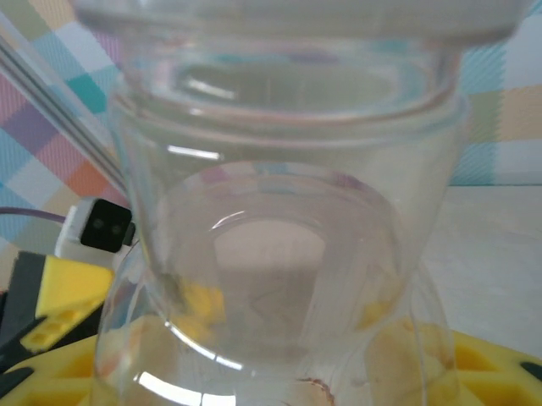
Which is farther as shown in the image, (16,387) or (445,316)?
(445,316)

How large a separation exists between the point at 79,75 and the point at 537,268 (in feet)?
2.802

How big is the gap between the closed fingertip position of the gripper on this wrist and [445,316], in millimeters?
424

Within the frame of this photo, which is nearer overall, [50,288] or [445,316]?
[50,288]

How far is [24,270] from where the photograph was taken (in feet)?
0.636

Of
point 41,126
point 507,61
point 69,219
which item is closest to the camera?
point 69,219

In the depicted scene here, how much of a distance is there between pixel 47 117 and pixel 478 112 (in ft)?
2.843

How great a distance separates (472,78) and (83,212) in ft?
1.576

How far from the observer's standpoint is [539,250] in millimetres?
439

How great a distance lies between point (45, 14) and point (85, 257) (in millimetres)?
549

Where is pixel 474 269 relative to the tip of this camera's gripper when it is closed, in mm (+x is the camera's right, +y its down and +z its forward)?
(285, 55, 363)

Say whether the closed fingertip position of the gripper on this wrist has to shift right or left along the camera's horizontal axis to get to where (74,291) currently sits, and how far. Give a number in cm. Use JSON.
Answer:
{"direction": "left", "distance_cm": 11.0}

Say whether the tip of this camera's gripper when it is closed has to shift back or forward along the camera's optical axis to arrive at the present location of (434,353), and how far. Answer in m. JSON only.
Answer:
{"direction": "back", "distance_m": 0.024}

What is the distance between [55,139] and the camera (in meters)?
0.784

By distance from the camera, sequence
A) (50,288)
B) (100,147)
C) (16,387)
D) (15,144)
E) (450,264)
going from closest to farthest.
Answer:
(16,387), (50,288), (450,264), (15,144), (100,147)

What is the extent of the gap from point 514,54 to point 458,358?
18.35 inches

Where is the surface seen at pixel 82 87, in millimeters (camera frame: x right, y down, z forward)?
(-396, -250, 707)

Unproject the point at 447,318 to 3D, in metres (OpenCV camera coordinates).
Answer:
(0.234, 0.149, 0.428)

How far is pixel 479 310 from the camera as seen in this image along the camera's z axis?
420mm

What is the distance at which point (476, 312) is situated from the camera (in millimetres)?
420

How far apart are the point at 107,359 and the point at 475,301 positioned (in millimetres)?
481

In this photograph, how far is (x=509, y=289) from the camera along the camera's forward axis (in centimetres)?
42.2

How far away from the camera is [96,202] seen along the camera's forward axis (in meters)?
0.281

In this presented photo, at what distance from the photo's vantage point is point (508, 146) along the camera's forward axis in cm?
48.4

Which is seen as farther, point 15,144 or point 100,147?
point 100,147

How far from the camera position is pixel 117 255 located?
294mm

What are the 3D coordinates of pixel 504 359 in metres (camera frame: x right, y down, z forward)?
(0.046, 0.030, 0.063)
